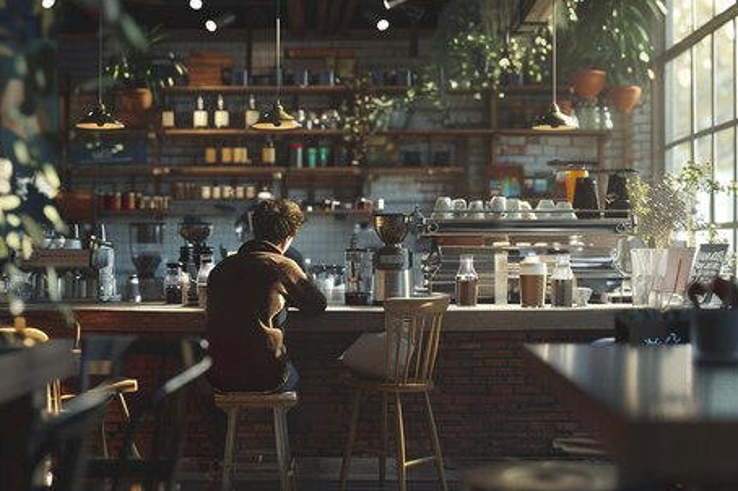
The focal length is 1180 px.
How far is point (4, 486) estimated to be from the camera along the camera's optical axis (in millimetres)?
2495

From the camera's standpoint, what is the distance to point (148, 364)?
620cm

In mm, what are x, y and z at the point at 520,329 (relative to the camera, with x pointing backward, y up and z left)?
(-6035, -427, -775)

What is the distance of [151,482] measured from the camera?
3036 millimetres

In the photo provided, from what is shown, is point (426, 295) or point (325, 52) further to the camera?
point (325, 52)

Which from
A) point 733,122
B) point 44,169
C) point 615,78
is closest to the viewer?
point 44,169

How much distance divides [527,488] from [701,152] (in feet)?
25.6

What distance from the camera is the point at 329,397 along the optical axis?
20.4 feet

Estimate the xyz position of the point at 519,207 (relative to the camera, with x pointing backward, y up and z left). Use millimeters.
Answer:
(-7128, 229, -904)

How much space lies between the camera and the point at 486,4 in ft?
32.5

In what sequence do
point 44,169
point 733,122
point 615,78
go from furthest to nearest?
point 615,78, point 733,122, point 44,169

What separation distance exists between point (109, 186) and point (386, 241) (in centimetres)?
580

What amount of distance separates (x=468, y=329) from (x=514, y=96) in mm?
5715

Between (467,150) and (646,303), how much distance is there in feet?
18.1

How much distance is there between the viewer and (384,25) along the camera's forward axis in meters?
10.4

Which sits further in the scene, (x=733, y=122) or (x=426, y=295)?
(x=733, y=122)

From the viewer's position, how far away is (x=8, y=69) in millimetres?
2546

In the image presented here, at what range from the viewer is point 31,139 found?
2490mm

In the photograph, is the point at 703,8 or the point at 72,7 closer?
the point at 703,8

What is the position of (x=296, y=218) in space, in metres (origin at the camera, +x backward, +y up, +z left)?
(-5.79, 0.13, 0.35)

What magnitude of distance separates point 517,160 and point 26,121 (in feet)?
30.2

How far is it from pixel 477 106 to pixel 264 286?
6.37 m

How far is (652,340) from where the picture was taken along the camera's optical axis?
338cm
